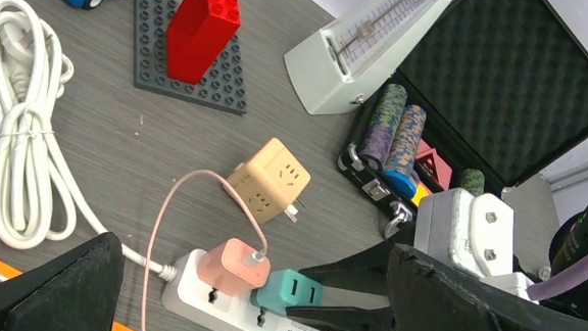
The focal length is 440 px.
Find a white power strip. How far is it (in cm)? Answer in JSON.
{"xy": [225, 314], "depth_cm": 36.3}
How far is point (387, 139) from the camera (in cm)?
57.5
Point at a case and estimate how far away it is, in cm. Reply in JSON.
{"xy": [501, 76], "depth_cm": 65.8}
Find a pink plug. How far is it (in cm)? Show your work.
Pixel: (234, 268)
Edge pixels: (207, 252), (262, 284)
Size in pixels = sqrt((262 - 207)**2 + (284 - 252)**2) = 64 px
Actual size ~ 5.0 cm
Distance from the camera = focal length * actual size / size in pixels = 440 * 5.0 / 64 = 34.4 cm
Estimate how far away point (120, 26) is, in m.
0.45
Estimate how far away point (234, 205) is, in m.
0.45
